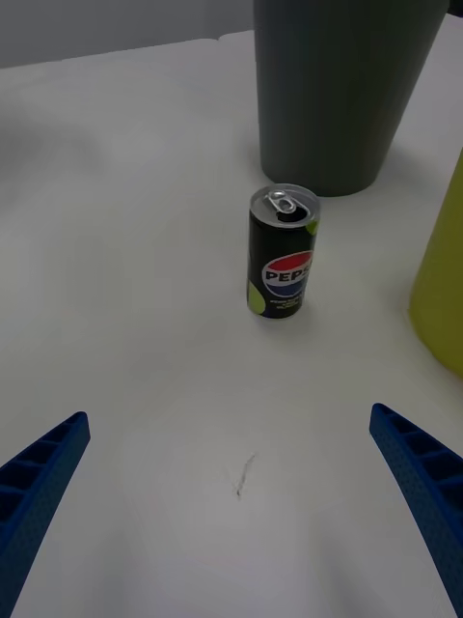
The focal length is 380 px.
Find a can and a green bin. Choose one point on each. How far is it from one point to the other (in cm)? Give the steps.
Can: at (283, 254), depth: about 27.5 cm
Green bin: at (441, 281), depth: about 27.9 cm
Offset across the image: about 12.0 cm
Depth offset = 27.9 - 27.5 = 0.4 cm
Straight-line distance = sqrt(offset across the image^2 + depth offset^2) = sqrt(12.0^2 + 0.4^2) = 12.0 cm
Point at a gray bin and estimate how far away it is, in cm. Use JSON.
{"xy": [338, 91], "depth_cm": 35.8}
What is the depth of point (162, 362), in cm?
30.1
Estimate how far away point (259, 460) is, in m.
0.253
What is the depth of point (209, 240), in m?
0.404
